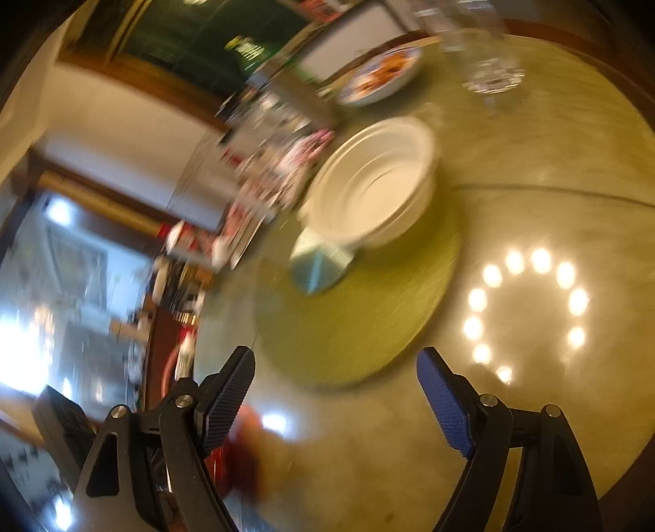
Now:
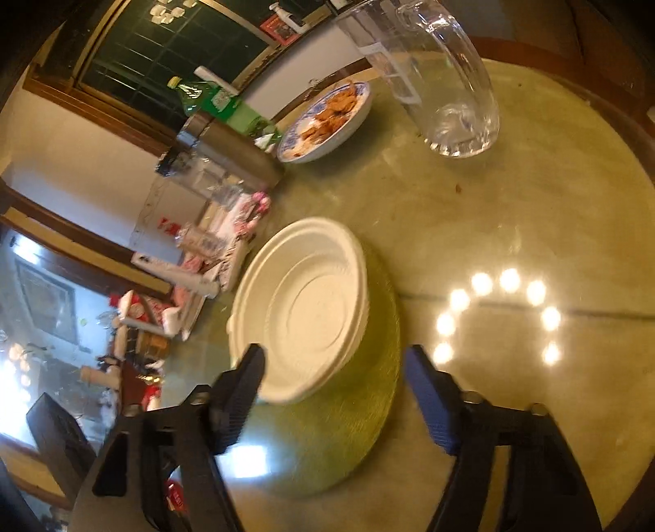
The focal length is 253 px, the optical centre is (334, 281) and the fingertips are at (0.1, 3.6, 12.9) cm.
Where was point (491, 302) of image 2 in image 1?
[523, 186]
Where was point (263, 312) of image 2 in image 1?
[335, 199]
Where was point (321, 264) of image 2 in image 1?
[389, 163]
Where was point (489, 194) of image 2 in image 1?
[516, 120]
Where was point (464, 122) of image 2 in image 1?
[495, 68]
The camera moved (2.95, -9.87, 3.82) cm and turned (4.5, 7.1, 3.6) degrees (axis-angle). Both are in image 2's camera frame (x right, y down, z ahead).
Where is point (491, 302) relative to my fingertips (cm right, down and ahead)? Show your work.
In image 1: (523, 186)
Lens distortion: too large to triangulate
Estimated depth ≈ 16.0 cm
Right of the camera ≈ 11.6 cm
Down from the camera ≈ 1.5 cm
From the fingertips = (right, down, depth) - fingertips = (11.6, 1.5, 16.0) - (0.1, 3.6, 12.9) = (11.5, -2.1, 3.1) cm
Between the fingers? no
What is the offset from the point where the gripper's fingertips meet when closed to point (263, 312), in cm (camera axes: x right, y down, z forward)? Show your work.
In image 1: (335, 199)
Lens distortion: small
Corrected for the turn = (335, 199) rotated by (-4.5, -7.1, -3.6) degrees = (299, 221)
Shift in y = 221 - 312 = -91 px
Pixels from centre = 221 - 281 = -60 px
Depth = (focal length × move down - pixels from centre × move ahead) / shift = (253 × (-9.87) - (-60) × 3.82) / (-91) = (-2497.11 - (-229.2)) / (-91) = -2267.91 / (-91) = 24.9 cm
Right of the camera ≈ -7.2 cm
Down from the camera ≈ 3.1 cm
From the fingertips = (right, down, depth) - fingertips = (-7.2, 3.1, 24.9) - (0.1, 3.6, 12.9) = (-7.3, -0.5, 12.0) cm
Between the fingers? no
